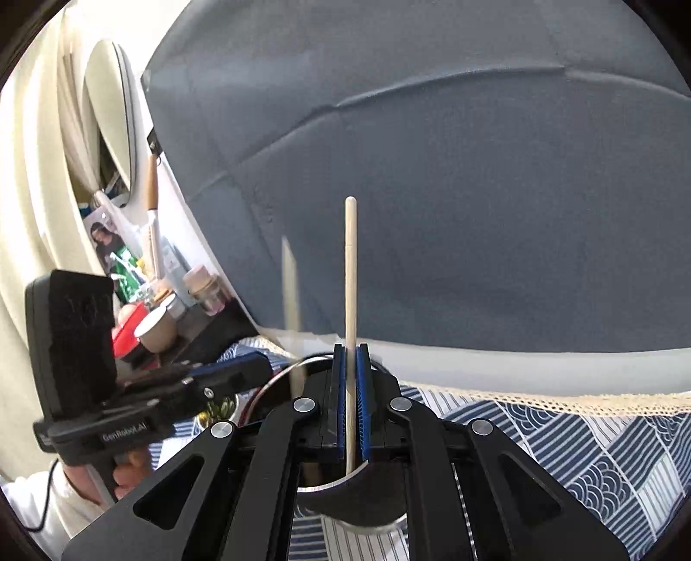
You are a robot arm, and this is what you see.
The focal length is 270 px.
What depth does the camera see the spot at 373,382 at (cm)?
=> 9.5 cm.
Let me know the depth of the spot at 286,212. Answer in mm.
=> 317 mm.
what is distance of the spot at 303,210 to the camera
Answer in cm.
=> 30.3 cm.
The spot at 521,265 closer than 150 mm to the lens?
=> No.
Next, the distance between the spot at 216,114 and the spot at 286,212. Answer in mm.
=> 176 mm.
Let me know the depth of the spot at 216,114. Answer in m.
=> 0.269 m.
